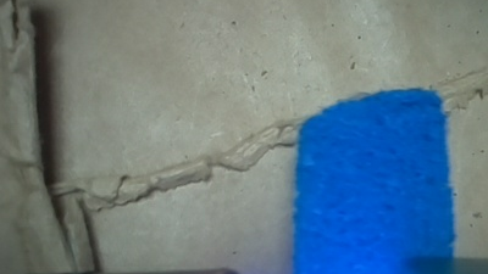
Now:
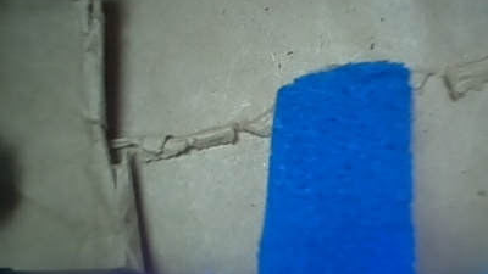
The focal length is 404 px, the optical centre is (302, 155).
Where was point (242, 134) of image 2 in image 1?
[216, 169]
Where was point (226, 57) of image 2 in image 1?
[189, 78]
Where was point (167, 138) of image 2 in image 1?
[123, 179]
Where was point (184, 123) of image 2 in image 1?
[143, 159]
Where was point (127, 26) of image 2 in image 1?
[60, 41]
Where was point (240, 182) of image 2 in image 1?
[218, 226]
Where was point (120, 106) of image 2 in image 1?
[54, 142]
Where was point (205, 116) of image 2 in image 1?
[168, 149]
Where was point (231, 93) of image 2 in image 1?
[198, 120]
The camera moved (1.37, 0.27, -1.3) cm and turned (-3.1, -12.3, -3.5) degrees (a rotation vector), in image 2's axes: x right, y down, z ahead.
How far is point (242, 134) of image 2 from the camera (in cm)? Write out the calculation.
In image 1: (216, 169)
Lens distortion: small
With the camera's turn undone = (216, 169) rotated by (3.1, 12.3, 3.5) degrees = (304, 144)
Shift in x = 304 - 242 = 62 px
Pixels from centre = 304 - 302 = 2 px
Depth = (focal length * move right - pixels from centre * move ahead) / shift = (404 * 1.37 - 2 * (-1.3)) / 62 = (553.48 - (-2.6)) / 62 = 556.08 / 62 = 9.0 cm
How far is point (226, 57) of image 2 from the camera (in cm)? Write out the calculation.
In image 1: (189, 78)
Lens distortion: small
With the camera's turn undone = (189, 78) rotated by (3.1, 12.3, 3.5) degrees = (283, 54)
Shift in x = 283 - 226 = 57 px
Pixels from centre = 283 - 302 = -19 px
Depth = (focal length * move right - pixels from centre * move ahead) / shift = (404 * 1.37 - (-19) * (-1.3)) / 57 = (553.48 - 24.7) / 57 = 528.78 / 57 = 9.3 cm
